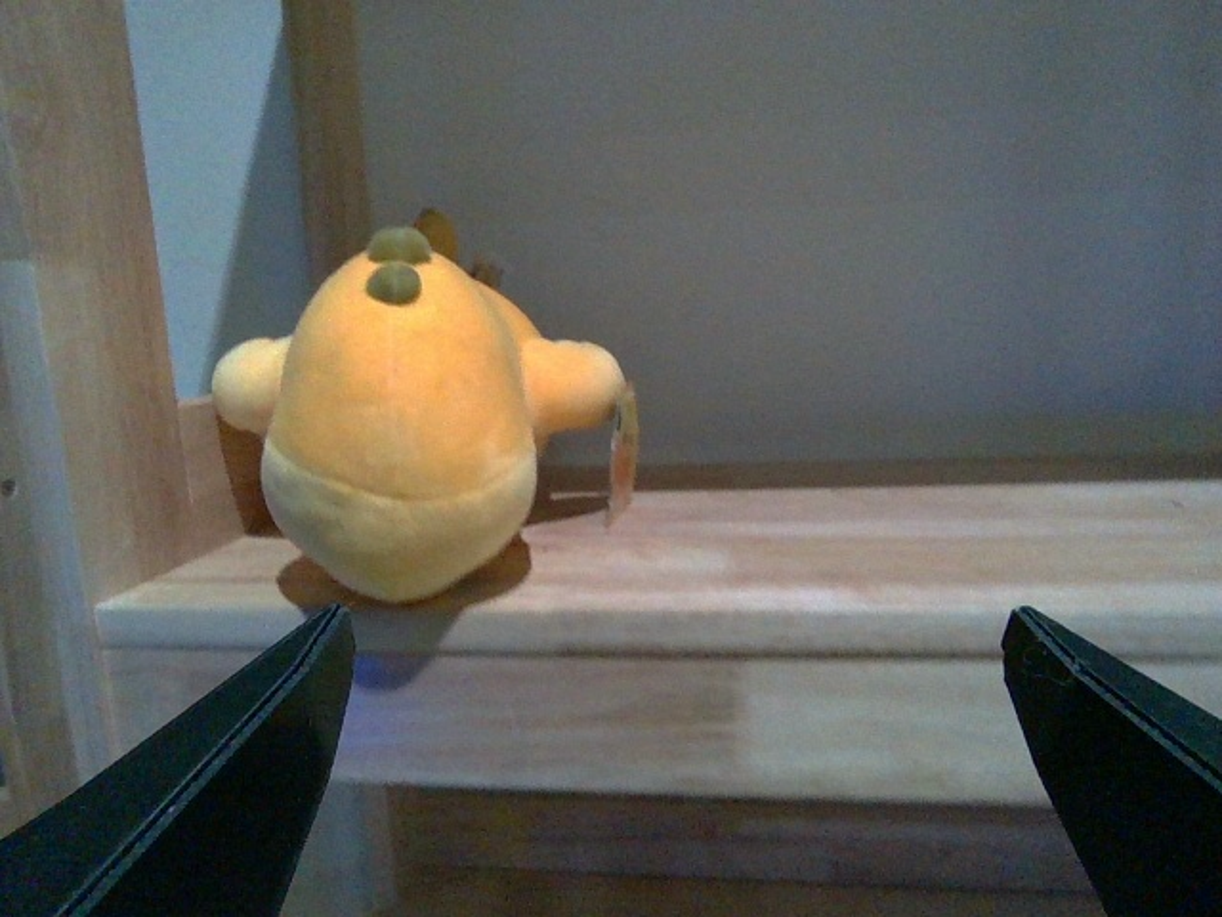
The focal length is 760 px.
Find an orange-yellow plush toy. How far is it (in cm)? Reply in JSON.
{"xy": [405, 426], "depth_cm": 24.1}
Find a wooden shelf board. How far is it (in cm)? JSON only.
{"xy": [802, 554], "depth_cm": 31.5}
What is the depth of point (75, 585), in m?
0.288
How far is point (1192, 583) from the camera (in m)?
0.268
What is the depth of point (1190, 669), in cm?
24.8
